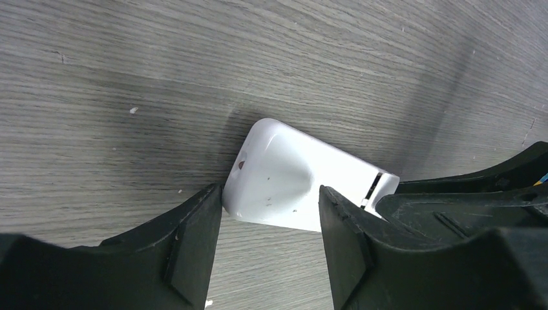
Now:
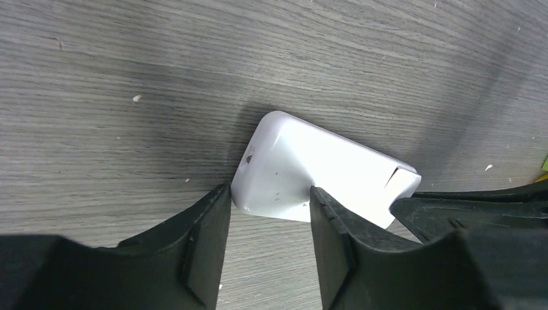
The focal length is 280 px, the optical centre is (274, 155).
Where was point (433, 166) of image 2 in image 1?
[411, 176]
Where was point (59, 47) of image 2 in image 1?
[61, 60]
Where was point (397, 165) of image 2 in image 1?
[380, 172]
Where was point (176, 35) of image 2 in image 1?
[173, 52]
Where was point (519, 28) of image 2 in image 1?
[474, 51]
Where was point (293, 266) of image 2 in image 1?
[283, 278]
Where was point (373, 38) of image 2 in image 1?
[351, 57]
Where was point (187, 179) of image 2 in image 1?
[179, 191]
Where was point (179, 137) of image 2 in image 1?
[174, 149]
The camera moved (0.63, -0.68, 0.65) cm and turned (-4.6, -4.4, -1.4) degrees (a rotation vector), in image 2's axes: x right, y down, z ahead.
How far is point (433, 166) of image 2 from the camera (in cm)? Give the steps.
In image 1: (411, 176)
Lens distortion: small
Corrected for the turn = (411, 176) rotated by (4.6, 4.4, 1.4) degrees = (438, 158)
Disparity in y = 158 − 166 = -8 px, too small to triangulate
Estimated depth ≈ 23.2 cm
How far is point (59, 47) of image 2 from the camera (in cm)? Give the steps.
In image 1: (61, 60)
Lens distortion: small
Corrected for the turn = (61, 60) rotated by (4.6, 4.4, 1.4) degrees = (90, 35)
Disparity in x = 90 − 59 = 31 px
Pixels from centre = 90 − 274 = -184 px
Depth = (focal length × move right − pixels from centre × move ahead) / disparity = (280 × 0.63 − (-184) × 0.65) / 31 = (176.4 − (-119.6)) / 31 = 296 / 31 = 9.5 cm
